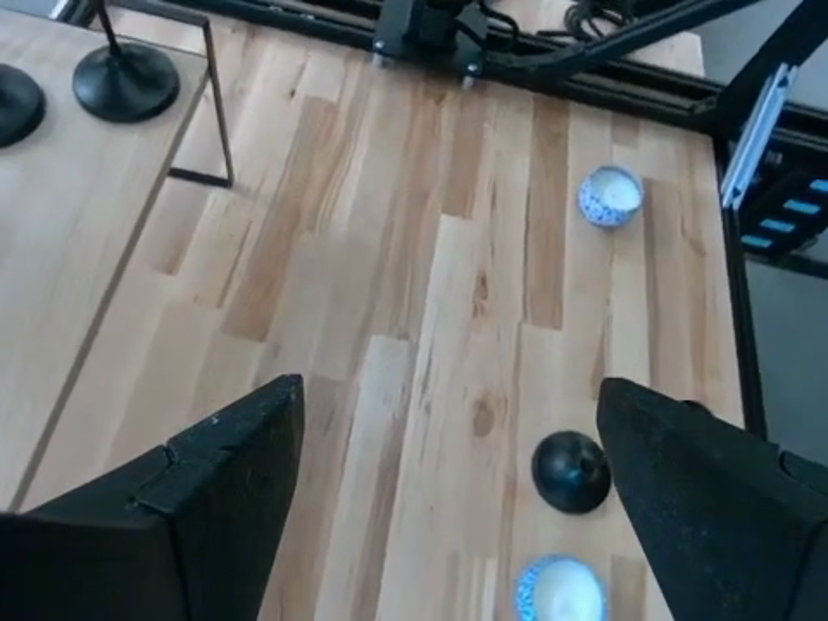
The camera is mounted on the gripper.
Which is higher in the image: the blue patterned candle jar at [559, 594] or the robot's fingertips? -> In the image, the robot's fingertips appear higher than the blue patterned candle jar at [559, 594].
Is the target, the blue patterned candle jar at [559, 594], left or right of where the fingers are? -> That's right.
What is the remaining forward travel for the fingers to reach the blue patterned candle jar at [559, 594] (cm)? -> About 22.1 cm along the axis.
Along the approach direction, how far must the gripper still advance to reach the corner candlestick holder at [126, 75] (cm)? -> That'd be 31.1 cm.
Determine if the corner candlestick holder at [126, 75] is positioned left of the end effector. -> yes
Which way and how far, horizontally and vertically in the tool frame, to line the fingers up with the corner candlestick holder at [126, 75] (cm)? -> Move 19.9 cm left and 8.1 cm up.
